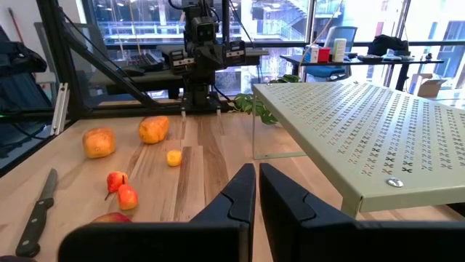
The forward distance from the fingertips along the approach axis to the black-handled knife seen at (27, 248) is 108 millimeters.
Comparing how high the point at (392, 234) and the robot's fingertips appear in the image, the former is lower.
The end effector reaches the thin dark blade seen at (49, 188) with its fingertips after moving 323 millimeters left, 167 millimeters down and 230 millimeters forward.
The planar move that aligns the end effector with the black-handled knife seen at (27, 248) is 253 millimeters left and 165 millimeters down.
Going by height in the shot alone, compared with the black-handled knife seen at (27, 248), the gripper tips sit higher.
